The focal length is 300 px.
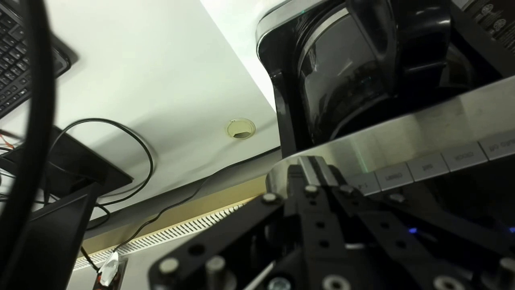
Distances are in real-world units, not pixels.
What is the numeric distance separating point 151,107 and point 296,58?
0.419 meters

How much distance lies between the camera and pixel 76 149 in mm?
731

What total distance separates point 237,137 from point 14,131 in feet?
1.697

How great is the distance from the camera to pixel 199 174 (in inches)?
33.30

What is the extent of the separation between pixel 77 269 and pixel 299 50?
0.956 m

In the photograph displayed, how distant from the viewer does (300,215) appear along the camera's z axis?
0.109 meters

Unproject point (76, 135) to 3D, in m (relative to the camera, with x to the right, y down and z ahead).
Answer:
(-0.437, -0.023, 0.712)

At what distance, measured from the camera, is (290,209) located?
123 mm

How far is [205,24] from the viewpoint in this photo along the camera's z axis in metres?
0.519

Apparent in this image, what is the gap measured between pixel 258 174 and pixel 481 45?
1.902 ft

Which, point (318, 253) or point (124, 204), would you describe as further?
point (124, 204)

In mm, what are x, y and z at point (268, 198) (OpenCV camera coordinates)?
(4, 21, 119)

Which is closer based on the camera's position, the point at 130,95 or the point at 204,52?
the point at 204,52

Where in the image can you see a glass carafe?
(342,72)

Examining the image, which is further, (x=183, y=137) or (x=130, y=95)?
(x=183, y=137)

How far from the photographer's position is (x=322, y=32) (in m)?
0.298

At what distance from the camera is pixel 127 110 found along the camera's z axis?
65.8 cm

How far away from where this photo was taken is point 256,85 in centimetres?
61.8
